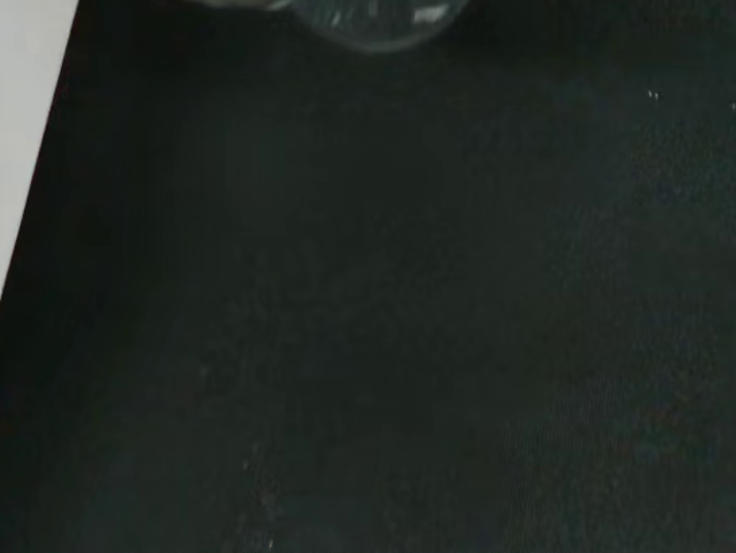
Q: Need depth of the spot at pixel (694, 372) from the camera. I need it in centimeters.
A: 16.3
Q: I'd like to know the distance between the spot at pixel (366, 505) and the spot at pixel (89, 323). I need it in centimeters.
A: 6.7
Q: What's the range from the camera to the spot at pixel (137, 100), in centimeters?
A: 18.5
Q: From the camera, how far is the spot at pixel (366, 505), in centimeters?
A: 15.7
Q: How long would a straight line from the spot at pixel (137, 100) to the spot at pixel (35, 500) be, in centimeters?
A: 8.7
